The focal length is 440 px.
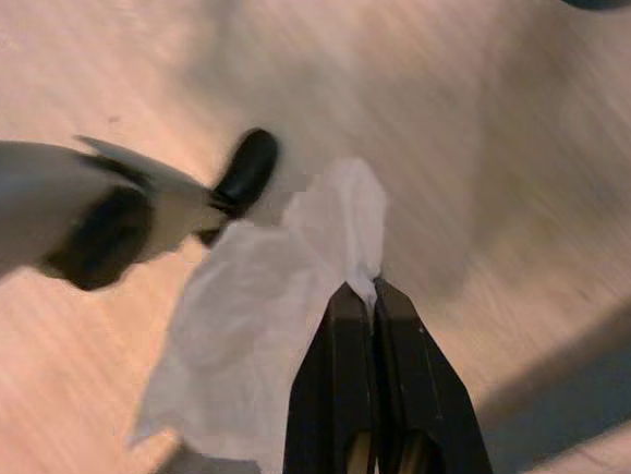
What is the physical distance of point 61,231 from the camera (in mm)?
284

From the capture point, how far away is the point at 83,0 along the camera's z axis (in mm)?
639

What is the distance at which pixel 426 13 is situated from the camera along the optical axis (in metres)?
0.58

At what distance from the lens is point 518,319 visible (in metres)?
0.59

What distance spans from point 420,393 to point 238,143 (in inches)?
22.80

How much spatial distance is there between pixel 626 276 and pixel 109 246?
0.61 metres

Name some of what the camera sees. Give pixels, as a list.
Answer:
- white tissue [269, 311]

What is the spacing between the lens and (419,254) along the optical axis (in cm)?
59.8

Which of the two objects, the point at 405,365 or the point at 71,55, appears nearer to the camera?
the point at 405,365

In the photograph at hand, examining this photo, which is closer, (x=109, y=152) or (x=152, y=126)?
(x=109, y=152)

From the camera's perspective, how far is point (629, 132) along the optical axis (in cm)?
55.5

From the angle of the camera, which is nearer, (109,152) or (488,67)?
(109,152)

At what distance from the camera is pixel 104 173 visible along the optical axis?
1.030ft

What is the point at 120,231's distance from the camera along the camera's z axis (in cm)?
32.5

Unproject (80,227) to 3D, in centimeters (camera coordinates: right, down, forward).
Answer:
(-15.9, -0.7, 30.0)

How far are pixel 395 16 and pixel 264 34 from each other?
178 mm

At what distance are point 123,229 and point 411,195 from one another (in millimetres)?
381

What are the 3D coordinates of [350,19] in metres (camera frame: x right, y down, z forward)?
(0.047, -0.293, 0.591)
